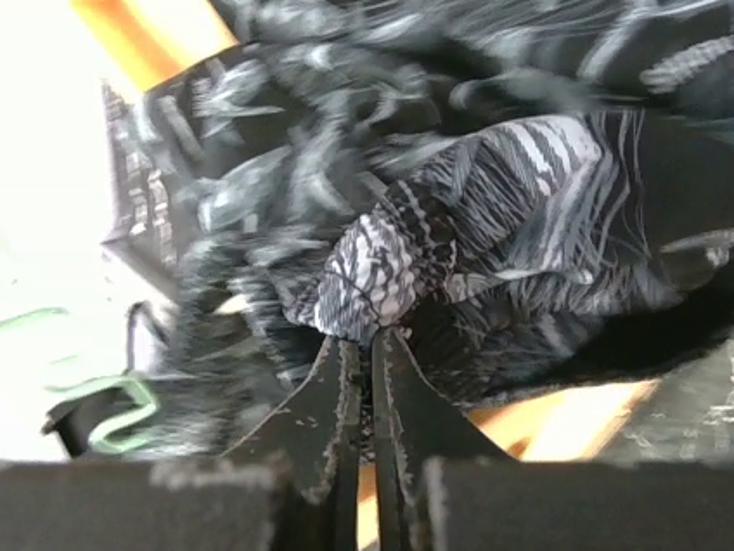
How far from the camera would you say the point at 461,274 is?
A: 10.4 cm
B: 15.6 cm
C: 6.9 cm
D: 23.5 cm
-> B
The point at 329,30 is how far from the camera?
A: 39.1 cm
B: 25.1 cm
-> A
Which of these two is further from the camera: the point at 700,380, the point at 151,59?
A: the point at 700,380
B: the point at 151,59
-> B
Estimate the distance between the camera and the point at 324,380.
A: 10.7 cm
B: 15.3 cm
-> A
